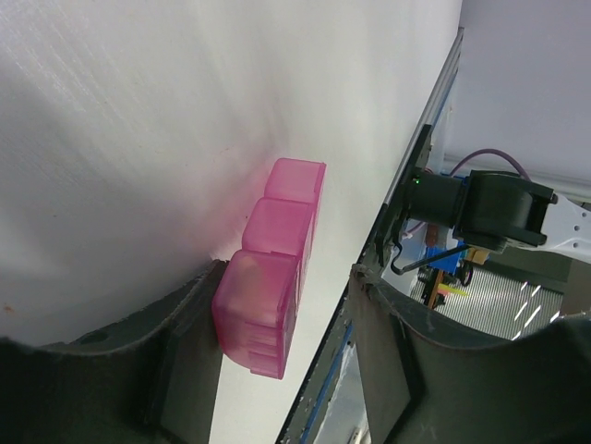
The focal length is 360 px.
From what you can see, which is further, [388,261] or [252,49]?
[388,261]

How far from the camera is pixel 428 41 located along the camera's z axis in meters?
0.386

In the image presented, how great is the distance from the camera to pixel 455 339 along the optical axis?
68 millimetres

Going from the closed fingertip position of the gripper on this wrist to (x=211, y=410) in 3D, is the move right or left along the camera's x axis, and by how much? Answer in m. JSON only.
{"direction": "left", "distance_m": 0.025}

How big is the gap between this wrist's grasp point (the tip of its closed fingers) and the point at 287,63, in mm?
88

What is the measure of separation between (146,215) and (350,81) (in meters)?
0.162

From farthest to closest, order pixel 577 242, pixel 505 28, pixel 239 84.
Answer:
pixel 505 28, pixel 577 242, pixel 239 84

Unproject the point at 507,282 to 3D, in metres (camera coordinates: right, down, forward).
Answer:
(2.547, 0.707, 4.340)

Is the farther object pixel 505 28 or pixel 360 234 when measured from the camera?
pixel 505 28

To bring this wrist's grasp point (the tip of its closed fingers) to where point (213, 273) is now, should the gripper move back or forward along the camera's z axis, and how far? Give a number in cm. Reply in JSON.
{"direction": "back", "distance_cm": 2.5}

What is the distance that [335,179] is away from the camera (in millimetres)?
246

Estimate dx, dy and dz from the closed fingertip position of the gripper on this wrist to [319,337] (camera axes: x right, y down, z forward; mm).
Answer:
(23, 79, 163)

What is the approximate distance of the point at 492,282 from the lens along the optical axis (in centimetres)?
437.1

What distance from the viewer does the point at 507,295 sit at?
14.137 ft

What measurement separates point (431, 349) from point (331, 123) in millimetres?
174

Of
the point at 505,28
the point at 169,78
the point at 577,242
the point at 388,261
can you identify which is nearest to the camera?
the point at 169,78

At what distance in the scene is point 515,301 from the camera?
4.279 m

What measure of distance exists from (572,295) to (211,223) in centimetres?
104.2

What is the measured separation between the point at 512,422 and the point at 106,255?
99mm

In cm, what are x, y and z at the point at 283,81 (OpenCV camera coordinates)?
(-0.5, -6.2, 15.8)

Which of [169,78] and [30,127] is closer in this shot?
[30,127]

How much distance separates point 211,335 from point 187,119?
0.069 metres

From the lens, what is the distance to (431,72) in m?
0.442

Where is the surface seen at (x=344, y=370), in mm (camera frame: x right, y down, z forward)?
(58, 176, 435)

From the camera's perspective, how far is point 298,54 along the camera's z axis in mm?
162

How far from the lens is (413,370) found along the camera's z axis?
0.234ft
